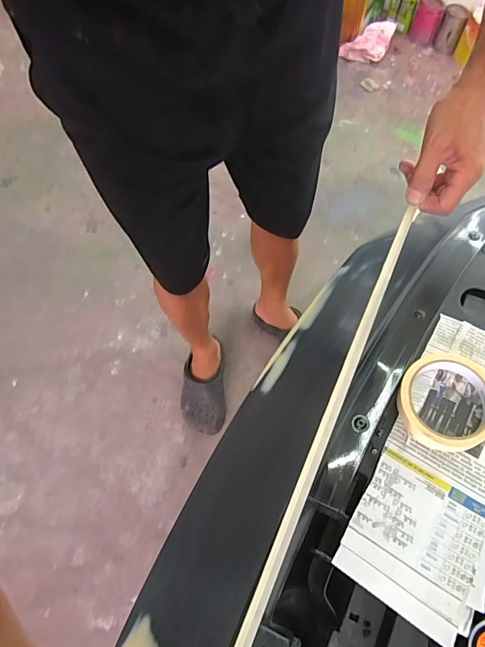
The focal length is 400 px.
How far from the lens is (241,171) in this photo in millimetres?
711

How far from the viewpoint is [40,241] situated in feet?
4.431

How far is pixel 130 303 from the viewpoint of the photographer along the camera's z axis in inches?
48.59

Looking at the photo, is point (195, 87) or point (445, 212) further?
point (195, 87)

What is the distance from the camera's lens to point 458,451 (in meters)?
0.341

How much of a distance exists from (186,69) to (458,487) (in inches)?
20.30

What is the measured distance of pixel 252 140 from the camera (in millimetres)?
643

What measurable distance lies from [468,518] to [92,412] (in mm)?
988

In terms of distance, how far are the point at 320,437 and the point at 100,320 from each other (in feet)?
3.211

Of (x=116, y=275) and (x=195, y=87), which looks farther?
(x=116, y=275)

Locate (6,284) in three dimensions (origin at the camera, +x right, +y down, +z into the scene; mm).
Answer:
(-650, -99, 1272)

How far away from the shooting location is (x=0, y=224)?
1380 millimetres

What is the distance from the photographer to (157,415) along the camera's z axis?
1096mm

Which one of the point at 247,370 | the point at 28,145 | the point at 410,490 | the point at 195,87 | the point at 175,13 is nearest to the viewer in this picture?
the point at 410,490

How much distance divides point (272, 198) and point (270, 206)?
21 mm

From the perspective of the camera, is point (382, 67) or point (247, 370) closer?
point (247, 370)

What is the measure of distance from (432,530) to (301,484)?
0.122 meters

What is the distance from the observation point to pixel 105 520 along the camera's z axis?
99.7cm

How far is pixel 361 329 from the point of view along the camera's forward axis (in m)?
0.390

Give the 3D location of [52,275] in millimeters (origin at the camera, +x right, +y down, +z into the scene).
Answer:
(-537, -131, 1295)

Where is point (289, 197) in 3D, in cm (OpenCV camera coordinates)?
(8.6, -20.6, 68.7)

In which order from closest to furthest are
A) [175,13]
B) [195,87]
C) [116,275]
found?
1. [175,13]
2. [195,87]
3. [116,275]

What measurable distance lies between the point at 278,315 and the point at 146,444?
481 millimetres
